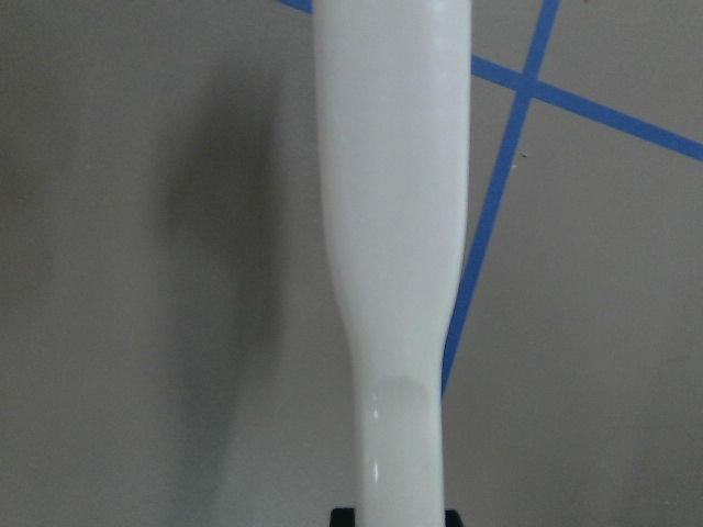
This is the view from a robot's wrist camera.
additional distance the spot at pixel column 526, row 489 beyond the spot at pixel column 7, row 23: 4.2 in
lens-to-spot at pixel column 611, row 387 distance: 13.3 in
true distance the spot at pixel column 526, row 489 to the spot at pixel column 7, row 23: 15.2 in
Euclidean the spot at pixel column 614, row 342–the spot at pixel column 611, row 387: 1.2 in
